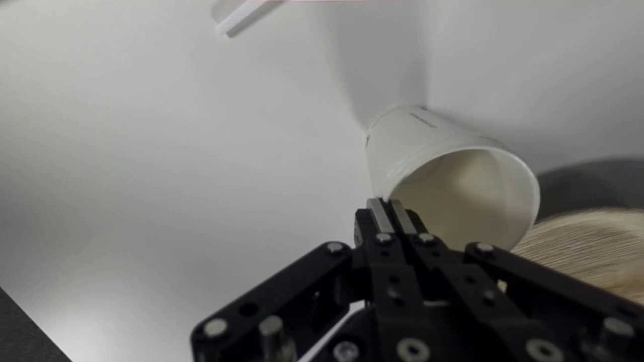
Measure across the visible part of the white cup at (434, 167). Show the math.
True span ≈ 12.9 cm
Endpoints: (370, 123), (527, 231)
Span in the image = √((527 − 370)² + (231 − 123)²) = 191 px
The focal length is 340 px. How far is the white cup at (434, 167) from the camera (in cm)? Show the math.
Distance from the camera = focal length × true span ÷ span in the image = 340 × 12.9 ÷ 191 = 23.0 cm
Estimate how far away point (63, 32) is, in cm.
23.3
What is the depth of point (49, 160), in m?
0.28
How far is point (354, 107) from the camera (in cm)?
25.8
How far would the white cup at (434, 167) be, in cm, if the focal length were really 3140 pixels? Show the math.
Distance from the camera = focal length × true span ÷ span in the image = 3140 × 12.9 ÷ 191 = 212.1 cm
